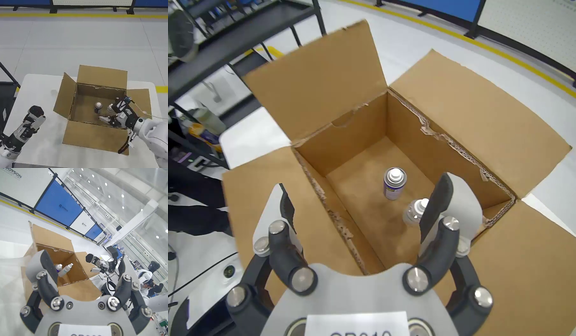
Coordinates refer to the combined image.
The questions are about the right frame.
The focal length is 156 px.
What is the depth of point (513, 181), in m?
0.217
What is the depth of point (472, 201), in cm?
8.5
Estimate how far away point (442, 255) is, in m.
0.066
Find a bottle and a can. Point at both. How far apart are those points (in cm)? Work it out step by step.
Bottle: at (414, 212), depth ≈ 27.3 cm
Can: at (394, 184), depth ≈ 29.5 cm
Offset in the image plane ≈ 5.7 cm
Depth offset = 29.5 − 27.3 = 2.2 cm
Straight-line distance = √(offset in the image plane² + depth offset²) = √(5.7² + 2.2²) = 6.1 cm
